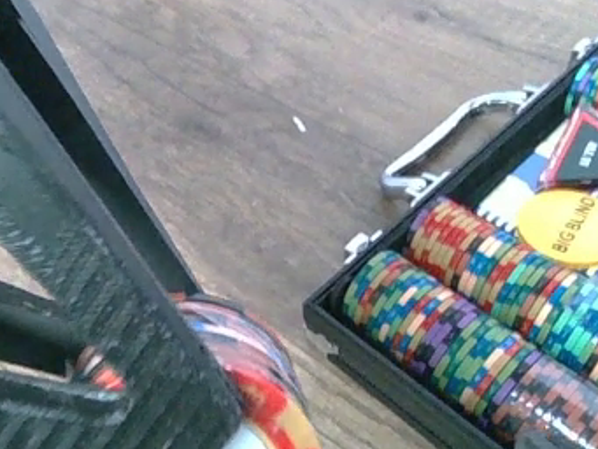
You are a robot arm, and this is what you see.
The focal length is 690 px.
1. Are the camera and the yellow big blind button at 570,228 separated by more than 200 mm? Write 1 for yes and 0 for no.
1
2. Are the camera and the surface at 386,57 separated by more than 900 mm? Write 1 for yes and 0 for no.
0
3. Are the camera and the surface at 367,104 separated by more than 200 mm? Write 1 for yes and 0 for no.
1
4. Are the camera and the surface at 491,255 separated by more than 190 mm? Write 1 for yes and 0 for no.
1
